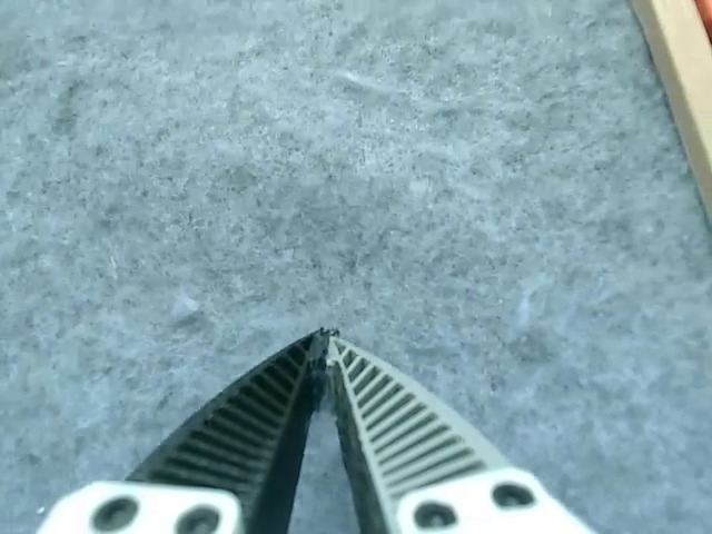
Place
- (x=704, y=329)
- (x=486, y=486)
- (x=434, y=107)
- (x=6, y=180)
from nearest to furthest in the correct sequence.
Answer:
(x=486, y=486) < (x=704, y=329) < (x=434, y=107) < (x=6, y=180)

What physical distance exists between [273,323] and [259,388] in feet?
0.135

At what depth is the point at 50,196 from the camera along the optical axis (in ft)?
0.549

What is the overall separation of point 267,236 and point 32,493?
10.7 cm

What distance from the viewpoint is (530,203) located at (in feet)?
0.453

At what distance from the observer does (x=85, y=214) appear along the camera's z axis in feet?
0.535

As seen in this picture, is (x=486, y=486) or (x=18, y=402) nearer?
(x=486, y=486)

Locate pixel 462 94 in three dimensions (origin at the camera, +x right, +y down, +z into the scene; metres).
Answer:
(0.031, -0.050, 0.146)

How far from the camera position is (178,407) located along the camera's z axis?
0.485 ft

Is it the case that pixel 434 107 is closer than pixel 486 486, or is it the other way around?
pixel 486 486

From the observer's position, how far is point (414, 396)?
0.103 meters

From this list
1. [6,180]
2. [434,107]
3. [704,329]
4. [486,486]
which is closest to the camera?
[486,486]

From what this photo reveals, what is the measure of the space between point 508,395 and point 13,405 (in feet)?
0.495

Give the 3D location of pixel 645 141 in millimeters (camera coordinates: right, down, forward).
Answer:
(78, -33, 135)

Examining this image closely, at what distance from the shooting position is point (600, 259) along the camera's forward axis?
5.22 inches

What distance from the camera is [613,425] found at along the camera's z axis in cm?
12.6

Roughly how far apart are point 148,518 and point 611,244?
122 mm

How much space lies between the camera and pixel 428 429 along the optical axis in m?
0.093

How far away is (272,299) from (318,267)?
0.055ft

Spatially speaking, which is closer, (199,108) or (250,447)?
(250,447)

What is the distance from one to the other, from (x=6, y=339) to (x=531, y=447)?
16.3 cm

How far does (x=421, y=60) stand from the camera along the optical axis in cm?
15.0

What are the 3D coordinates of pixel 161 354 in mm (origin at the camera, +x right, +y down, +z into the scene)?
(-58, 26, 151)
